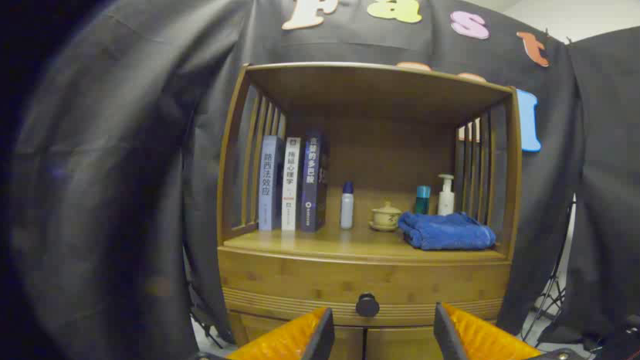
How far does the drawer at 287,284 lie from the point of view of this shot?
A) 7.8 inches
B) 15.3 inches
B
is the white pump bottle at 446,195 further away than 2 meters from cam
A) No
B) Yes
A
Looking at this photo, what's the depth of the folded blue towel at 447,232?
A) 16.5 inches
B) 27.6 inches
A
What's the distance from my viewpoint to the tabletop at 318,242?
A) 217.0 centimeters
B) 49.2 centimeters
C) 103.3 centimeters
B
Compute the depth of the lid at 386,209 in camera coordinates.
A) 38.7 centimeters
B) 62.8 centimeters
B
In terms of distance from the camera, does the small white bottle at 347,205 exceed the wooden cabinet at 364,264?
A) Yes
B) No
A
